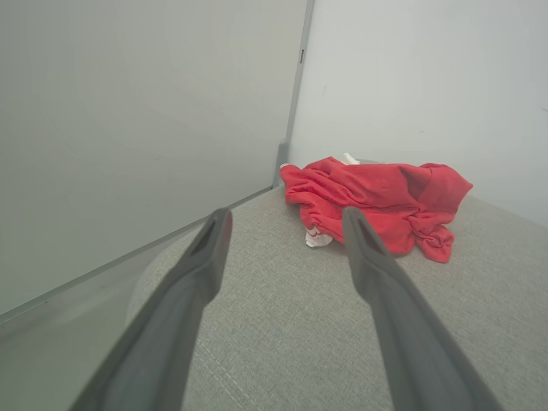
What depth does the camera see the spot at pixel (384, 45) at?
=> That's 65.5 centimeters.
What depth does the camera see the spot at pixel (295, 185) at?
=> That's 35.6 centimeters.
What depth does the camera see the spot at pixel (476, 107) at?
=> That's 56.6 centimeters.
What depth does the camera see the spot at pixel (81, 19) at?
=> That's 41.8 centimeters.
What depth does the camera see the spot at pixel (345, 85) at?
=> That's 76.5 centimeters.
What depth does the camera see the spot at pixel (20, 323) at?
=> That's 57.3 centimeters.
